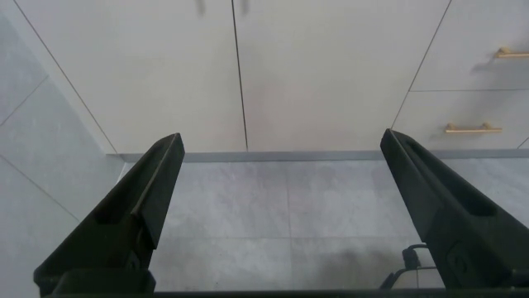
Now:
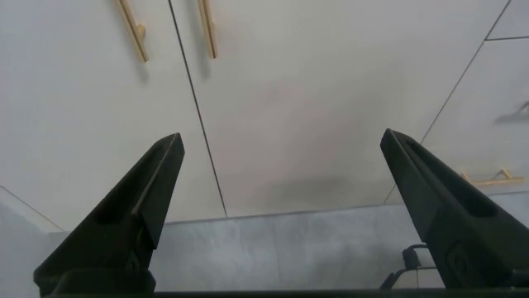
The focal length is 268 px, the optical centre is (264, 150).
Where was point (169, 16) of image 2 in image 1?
out of view
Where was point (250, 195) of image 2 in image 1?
[270, 126]
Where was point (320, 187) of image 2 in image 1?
[327, 123]
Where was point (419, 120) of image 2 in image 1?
[406, 60]
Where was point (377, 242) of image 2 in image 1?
[374, 186]
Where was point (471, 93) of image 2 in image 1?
[446, 37]
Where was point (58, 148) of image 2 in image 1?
[136, 62]
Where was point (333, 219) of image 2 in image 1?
[338, 167]
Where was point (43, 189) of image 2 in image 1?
[115, 102]
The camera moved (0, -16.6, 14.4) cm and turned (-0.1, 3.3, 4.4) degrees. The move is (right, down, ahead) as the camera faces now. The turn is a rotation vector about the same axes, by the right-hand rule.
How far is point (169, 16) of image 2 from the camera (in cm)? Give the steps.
Same point in image 1: out of view, so can't triangulate
Estimated depth ≈ 27.2 cm
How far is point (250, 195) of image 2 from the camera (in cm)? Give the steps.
Same point in image 1: (270, 126)
Lens distortion: small
Without the rotation = (270, 126) rotated by (0.1, -3.3, -4.4) degrees = (253, 126)
Parallax in y = 126 - 195 = -69 px
Pixels from centre = 126 - 150 = -24 px
Depth = (focal length × move down - pixels from centre × move ahead) / parallax = (268 × (-16.6) - (-24) × 14.4) / (-69) = (-4448.8 - (-345.6)) / (-69) = -4103.2 / (-69) = 59.5 cm
